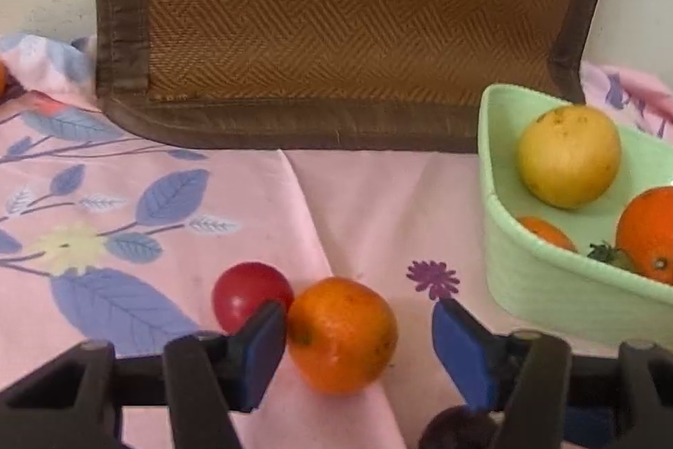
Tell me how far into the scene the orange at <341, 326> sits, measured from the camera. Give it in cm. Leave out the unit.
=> 15.7
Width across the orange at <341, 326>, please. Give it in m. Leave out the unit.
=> 0.036
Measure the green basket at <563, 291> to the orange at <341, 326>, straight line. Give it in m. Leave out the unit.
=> 0.098
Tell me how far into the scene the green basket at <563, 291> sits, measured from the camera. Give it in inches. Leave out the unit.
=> 7.8
